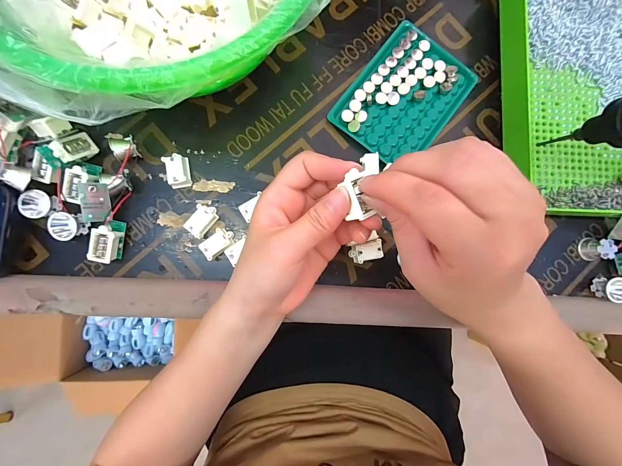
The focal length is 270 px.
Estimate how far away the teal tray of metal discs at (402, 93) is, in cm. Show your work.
Edge pixels: (441, 46), (362, 146)
Physical size ~ 12.4 cm
Size in pixels = sqrt((441 - 362)**2 + (146 - 46)**2) = 127 px
Distance = focal length * physical size / size in pixels = 270 * 12.4 / 127 = 26.4 cm
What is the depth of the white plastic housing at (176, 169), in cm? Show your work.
Edge pixels: (173, 153), (182, 188)
Physical size ~ 3.2 cm
Size in pixels = sqrt((182 - 173)**2 + (188 - 153)**2) = 36 px
Distance = focal length * physical size / size in pixels = 270 * 3.2 / 36 = 24.0 cm
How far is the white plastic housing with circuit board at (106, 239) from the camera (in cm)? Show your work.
Edge pixels: (110, 221), (110, 263)
Physical size ~ 3.5 cm
Size in pixels = 263 - 221 = 42 px
Distance = focal length * physical size / size in pixels = 270 * 3.5 / 42 = 22.5 cm
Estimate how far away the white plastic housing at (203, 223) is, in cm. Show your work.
Edge pixels: (214, 207), (192, 235)
Physical size ~ 3.2 cm
Size in pixels = sqrt((214 - 192)**2 + (235 - 207)**2) = 36 px
Distance = focal length * physical size / size in pixels = 270 * 3.2 / 36 = 24.0 cm
